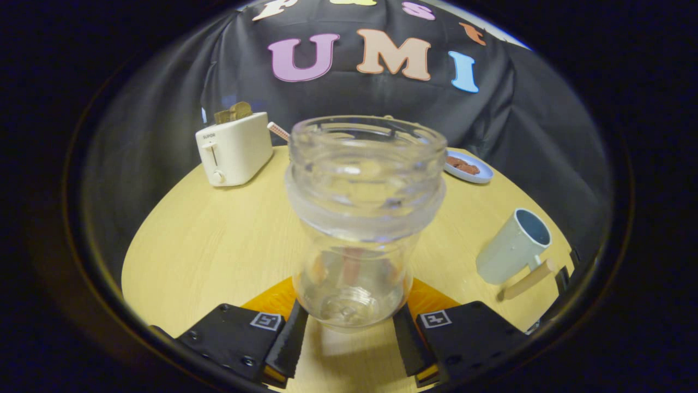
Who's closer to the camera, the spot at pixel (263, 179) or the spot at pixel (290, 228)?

The spot at pixel (290, 228)

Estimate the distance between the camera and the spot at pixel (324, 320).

About 0.089 m

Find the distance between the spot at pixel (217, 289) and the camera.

About 0.151 m

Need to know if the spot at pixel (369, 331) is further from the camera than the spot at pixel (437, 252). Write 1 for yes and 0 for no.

0

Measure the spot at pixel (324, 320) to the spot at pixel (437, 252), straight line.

About 0.198 m

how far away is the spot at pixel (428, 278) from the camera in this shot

About 0.193 m

